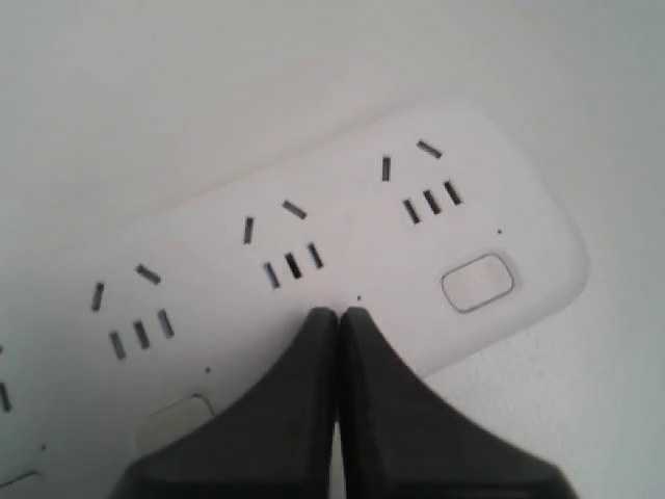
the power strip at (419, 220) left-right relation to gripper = right
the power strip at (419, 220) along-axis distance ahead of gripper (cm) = 3.7
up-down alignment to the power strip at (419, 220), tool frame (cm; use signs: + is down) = -2.5
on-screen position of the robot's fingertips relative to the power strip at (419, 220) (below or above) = below
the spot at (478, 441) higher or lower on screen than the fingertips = lower
